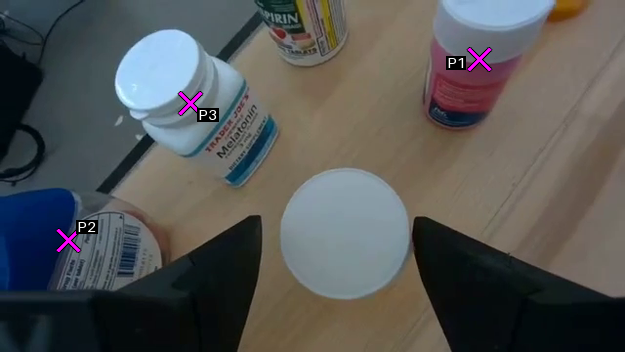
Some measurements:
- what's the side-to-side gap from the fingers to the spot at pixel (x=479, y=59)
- Right 2.1 in
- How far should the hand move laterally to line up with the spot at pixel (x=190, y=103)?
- Left 2.4 in
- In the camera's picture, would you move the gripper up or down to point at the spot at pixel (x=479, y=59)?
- Up
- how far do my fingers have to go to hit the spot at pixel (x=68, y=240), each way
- Left 4.3 in, down 0.5 in, forward 0.6 in
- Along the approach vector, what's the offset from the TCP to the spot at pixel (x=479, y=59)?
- 1.2 in
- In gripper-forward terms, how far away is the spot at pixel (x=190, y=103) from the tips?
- 1.3 in
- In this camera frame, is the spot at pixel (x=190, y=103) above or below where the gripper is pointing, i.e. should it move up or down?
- Up
